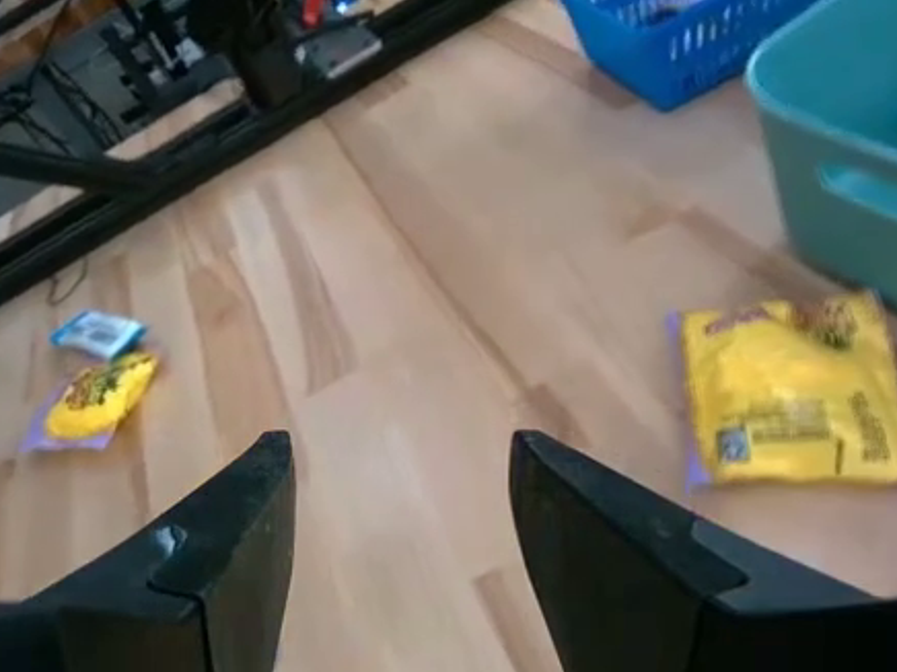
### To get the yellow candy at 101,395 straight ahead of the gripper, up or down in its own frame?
Move down.

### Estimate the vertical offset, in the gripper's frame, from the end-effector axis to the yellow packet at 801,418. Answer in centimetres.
Move the gripper 4.0 centimetres down.

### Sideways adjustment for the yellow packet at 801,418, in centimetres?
13.4 centimetres to the right, roughly.

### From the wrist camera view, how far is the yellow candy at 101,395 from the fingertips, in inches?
About 12.5 inches straight-line.

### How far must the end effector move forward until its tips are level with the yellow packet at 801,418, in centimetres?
9.9 centimetres forward.

